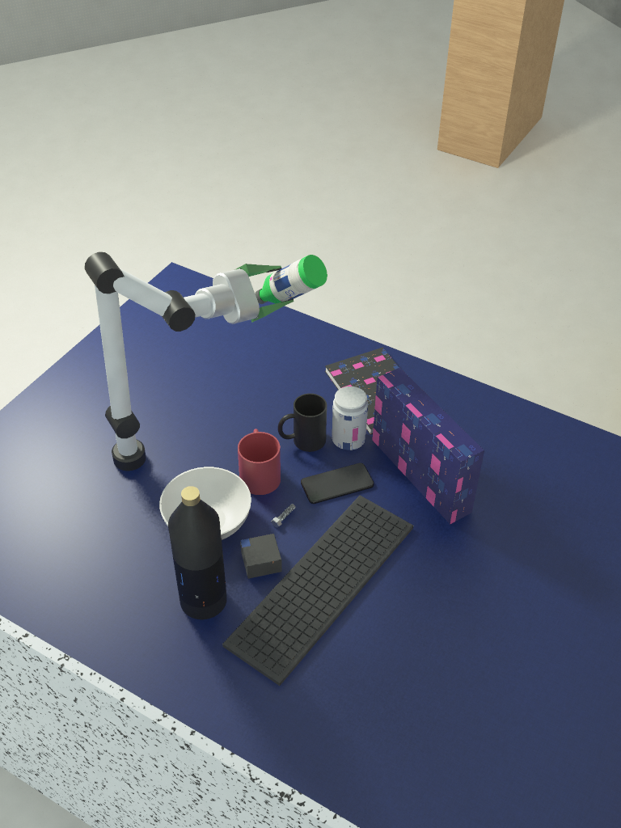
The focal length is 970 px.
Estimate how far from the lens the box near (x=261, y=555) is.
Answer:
Approximately 1.85 metres
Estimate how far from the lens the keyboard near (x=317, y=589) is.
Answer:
Approximately 1.83 metres
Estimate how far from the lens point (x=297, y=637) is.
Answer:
Approximately 1.75 metres
